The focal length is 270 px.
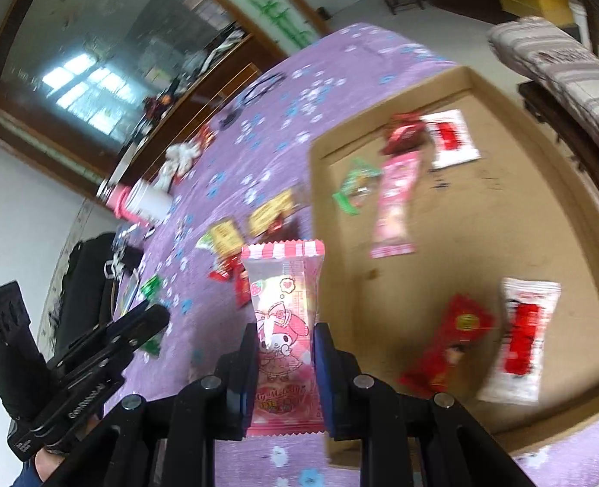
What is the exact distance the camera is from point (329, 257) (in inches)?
8.80

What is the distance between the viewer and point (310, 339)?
4.42 inches

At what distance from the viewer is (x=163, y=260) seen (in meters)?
0.491

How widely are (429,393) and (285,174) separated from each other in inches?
12.16

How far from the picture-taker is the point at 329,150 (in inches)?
11.42

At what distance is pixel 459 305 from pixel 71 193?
2272mm

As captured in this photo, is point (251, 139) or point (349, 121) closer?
point (349, 121)

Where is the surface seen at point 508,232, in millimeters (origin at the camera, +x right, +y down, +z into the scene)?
(149, -10, 146)

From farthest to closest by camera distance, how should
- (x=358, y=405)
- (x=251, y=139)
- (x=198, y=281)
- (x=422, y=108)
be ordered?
1. (x=251, y=139)
2. (x=198, y=281)
3. (x=422, y=108)
4. (x=358, y=405)

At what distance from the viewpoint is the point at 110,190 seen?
0.580 m

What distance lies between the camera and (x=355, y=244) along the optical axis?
0.236 metres

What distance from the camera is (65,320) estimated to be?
3.130ft

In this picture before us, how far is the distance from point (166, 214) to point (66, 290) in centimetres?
119.6

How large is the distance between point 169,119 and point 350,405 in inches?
55.75

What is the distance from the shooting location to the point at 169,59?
1.050m

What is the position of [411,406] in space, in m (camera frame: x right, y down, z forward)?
(0.038, 0.053, 0.070)

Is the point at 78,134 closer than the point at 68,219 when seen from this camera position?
Yes

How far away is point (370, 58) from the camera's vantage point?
14.69 inches

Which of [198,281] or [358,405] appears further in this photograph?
[198,281]

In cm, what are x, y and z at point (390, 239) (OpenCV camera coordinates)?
(7.0, -0.3, 19.7)

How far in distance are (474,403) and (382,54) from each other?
0.477 metres

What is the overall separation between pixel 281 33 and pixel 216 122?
825mm

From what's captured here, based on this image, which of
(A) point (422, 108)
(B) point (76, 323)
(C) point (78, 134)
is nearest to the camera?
(A) point (422, 108)
